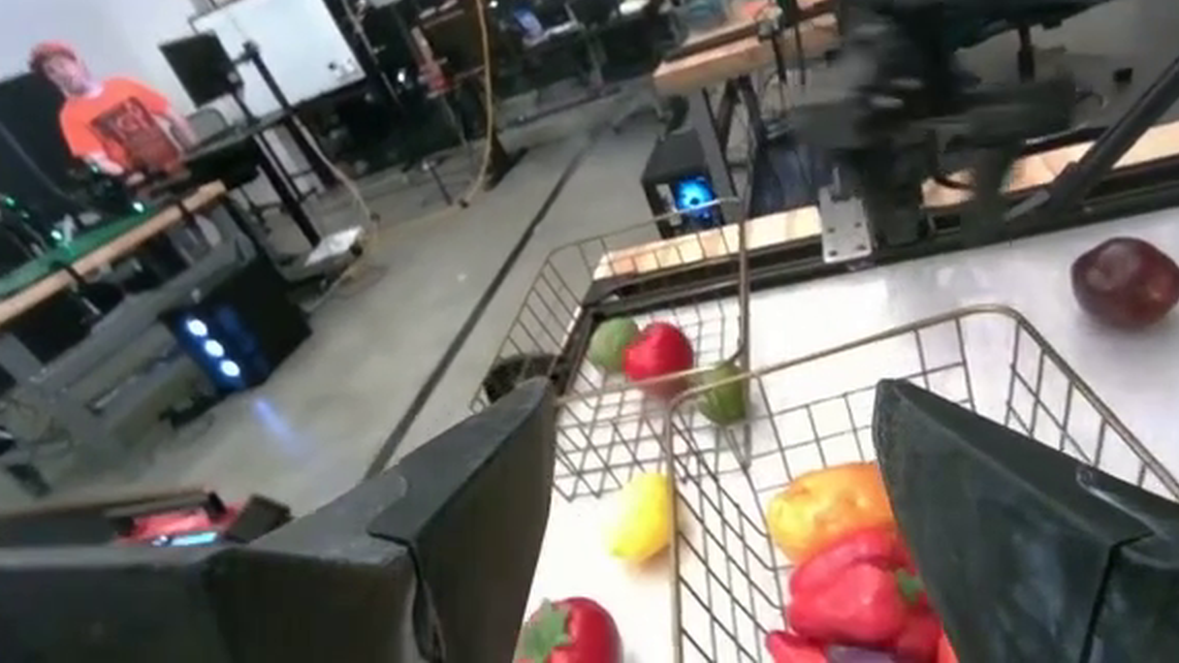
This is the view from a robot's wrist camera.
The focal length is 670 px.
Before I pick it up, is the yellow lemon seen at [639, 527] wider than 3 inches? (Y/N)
N
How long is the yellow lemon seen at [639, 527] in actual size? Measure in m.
0.059 meters
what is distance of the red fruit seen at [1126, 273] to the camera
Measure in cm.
48.4 centimeters
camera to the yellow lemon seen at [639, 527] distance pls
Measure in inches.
18.3 inches
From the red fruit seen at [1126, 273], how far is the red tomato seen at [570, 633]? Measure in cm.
45.7 centimeters
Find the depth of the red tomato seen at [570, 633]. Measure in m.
0.377 meters
